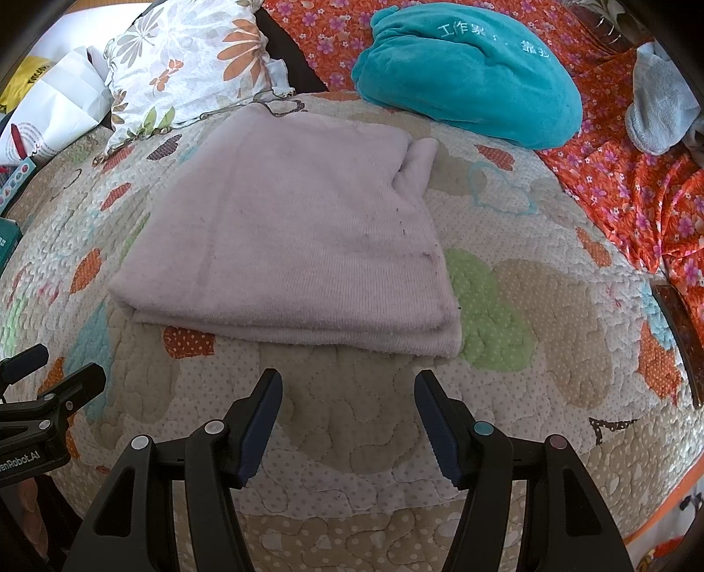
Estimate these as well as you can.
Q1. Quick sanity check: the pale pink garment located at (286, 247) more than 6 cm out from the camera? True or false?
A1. true

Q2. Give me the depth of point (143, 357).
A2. 13.2 cm

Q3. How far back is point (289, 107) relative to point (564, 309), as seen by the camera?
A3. 19.9 cm

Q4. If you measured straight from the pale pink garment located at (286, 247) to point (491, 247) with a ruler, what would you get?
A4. 15.8 cm

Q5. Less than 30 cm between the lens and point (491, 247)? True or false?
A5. true

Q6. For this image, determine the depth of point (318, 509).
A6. 9.3 cm

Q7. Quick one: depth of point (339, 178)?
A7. 17.2 cm

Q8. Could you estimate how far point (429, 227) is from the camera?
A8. 14.7 cm

